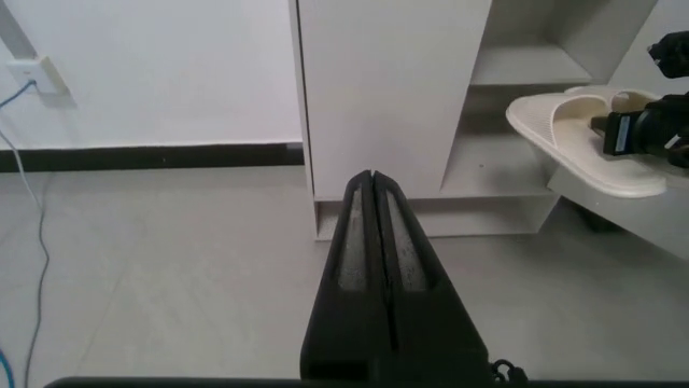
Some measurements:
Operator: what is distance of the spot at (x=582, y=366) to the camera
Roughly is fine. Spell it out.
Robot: Twenty-three inches.
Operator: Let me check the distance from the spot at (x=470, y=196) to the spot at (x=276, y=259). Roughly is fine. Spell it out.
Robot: Fifteen inches.
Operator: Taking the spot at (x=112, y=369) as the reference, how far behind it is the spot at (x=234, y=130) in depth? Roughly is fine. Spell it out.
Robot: Nine inches.
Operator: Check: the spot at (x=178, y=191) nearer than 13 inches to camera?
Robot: No.
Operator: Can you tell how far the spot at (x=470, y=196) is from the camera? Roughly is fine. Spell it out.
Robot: Twenty-five inches.
